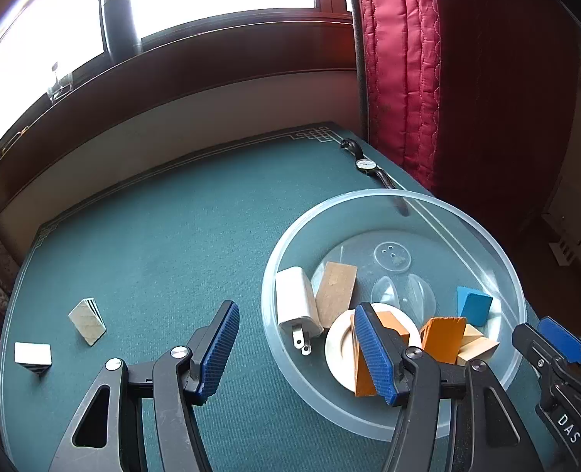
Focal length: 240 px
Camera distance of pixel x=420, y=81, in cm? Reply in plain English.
The depth is 23.1 centimetres.
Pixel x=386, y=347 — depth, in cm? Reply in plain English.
7.7 centimetres or so.
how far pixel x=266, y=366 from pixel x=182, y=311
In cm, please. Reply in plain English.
Estimated: 9.3 centimetres.
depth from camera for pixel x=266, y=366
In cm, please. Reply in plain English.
Its depth is about 15.7 centimetres.
